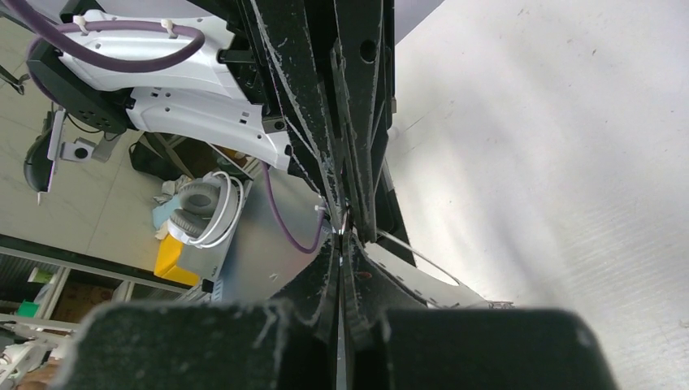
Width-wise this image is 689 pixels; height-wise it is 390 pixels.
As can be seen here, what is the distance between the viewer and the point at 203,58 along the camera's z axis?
0.978 ft

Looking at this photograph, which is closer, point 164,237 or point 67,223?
point 67,223

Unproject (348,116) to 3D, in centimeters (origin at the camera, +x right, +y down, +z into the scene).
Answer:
(0.2, -3.5, 15.1)

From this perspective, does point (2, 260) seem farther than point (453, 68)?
Yes

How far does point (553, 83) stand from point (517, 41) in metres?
0.095

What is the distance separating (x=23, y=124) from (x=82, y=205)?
23.55 inches

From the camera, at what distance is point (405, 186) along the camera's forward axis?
0.479m

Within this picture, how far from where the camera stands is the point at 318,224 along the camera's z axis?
58.6 centimetres

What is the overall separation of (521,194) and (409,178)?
155mm

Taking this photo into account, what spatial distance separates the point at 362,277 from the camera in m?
0.094

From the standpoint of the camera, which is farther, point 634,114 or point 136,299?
point 136,299

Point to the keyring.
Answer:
(416, 260)

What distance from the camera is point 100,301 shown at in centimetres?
236.2

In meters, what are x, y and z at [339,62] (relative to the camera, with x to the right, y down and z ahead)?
(-0.003, -0.058, 0.150)

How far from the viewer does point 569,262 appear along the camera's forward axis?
304mm

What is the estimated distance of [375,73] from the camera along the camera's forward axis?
0.488 feet

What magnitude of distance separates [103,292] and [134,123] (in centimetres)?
255.0

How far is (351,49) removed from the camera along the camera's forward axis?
5.68 inches
